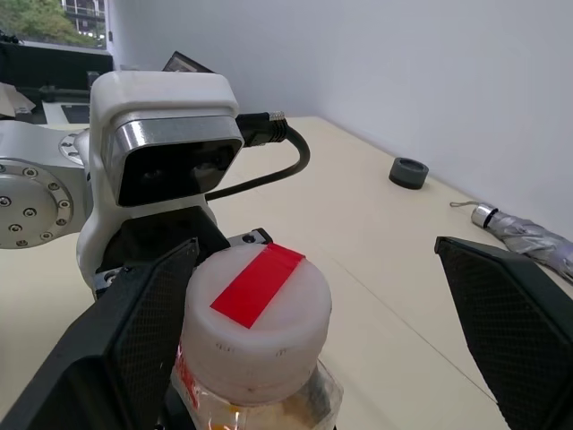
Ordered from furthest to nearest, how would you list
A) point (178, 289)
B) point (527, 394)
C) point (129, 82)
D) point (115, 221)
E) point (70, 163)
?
point (70, 163), point (115, 221), point (129, 82), point (178, 289), point (527, 394)

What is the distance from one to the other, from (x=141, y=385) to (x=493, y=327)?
7.3cm

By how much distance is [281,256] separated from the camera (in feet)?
0.350

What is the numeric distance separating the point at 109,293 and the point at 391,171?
0.645 meters

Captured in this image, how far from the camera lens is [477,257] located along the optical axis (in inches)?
3.27

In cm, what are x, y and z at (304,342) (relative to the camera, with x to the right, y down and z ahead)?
(0.5, 3.2, 8.8)

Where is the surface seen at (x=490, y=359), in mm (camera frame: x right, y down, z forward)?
(45, 32, 77)

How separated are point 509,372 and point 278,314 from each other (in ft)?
0.168

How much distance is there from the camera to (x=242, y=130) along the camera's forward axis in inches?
6.48

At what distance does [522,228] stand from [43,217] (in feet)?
1.874

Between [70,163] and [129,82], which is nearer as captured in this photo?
[129,82]

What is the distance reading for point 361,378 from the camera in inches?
11.02

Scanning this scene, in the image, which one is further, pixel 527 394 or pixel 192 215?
pixel 192 215

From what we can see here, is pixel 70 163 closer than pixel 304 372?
No

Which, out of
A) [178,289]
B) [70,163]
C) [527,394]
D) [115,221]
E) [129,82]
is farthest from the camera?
[70,163]

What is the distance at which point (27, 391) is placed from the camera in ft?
0.174

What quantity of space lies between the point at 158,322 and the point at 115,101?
0.235ft

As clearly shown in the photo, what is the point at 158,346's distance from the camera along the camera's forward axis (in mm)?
73

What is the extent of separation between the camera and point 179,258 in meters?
0.086

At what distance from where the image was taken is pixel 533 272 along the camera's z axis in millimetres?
72

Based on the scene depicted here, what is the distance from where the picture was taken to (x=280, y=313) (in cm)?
9.1

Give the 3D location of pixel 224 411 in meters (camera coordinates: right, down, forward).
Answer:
(-0.016, 0.053, 0.095)
